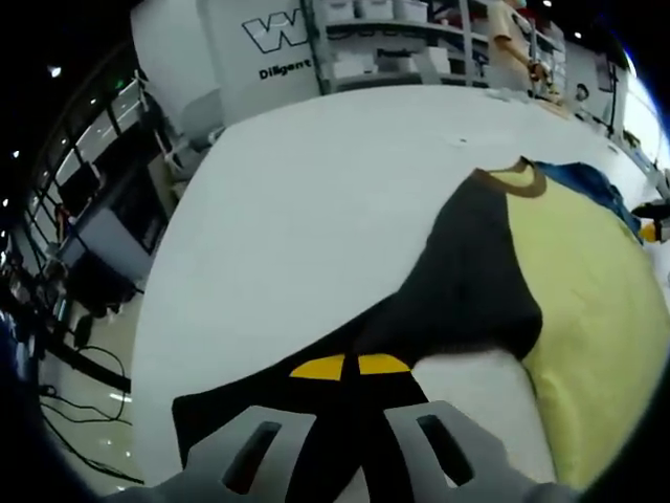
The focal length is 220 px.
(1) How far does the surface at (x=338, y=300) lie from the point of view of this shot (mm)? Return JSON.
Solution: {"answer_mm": 151}
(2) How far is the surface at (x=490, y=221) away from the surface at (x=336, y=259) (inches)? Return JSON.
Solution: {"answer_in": 5.4}
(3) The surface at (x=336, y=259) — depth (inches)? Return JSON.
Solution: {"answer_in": 6.9}
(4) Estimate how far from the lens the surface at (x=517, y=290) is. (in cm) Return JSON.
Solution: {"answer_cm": 11.4}
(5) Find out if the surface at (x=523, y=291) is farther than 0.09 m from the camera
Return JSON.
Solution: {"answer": true}
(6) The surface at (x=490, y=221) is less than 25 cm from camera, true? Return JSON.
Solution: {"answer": true}
